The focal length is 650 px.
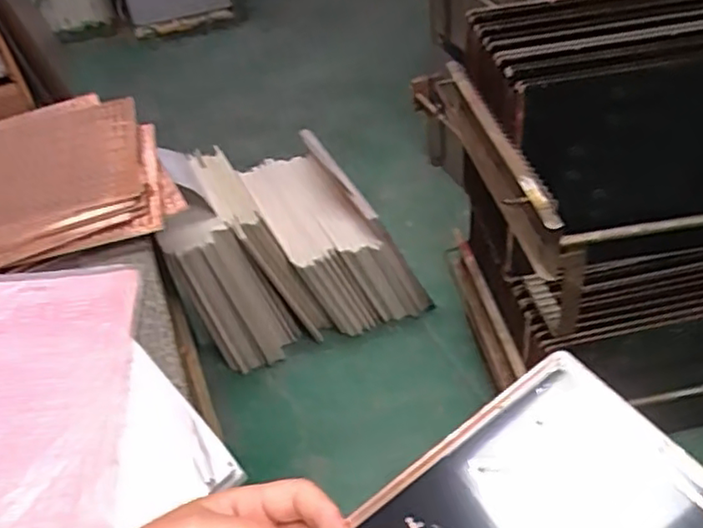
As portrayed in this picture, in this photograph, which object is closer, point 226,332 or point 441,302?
point 226,332

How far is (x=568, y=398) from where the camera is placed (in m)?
0.315

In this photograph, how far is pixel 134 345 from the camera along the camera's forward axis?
2.051 feet

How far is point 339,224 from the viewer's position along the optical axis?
1.159m

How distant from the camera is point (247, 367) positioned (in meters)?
1.234

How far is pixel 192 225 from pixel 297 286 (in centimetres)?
22.0

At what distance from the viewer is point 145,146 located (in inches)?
32.31

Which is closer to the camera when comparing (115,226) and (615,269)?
(115,226)

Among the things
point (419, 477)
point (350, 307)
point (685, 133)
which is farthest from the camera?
point (350, 307)

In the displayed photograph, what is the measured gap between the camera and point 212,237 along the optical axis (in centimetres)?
104.0

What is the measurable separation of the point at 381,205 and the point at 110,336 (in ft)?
3.473

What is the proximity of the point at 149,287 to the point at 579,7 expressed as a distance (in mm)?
655

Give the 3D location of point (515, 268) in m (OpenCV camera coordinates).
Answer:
(0.229, 0.006, 0.911)

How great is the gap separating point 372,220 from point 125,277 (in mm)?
525

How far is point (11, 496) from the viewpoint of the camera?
51.4 centimetres

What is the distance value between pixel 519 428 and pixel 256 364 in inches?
37.70

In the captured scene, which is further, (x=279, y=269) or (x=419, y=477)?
(x=279, y=269)

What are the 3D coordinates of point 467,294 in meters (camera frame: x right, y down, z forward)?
(0.214, 0.056, 1.207)

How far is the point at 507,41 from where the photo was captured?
83.2cm

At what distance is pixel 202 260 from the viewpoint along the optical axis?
104.3cm

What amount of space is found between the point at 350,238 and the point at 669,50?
0.565 metres

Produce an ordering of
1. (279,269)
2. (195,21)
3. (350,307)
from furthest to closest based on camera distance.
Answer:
(195,21) → (350,307) → (279,269)

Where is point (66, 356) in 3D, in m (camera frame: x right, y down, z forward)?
(-0.270, 0.087, 0.618)
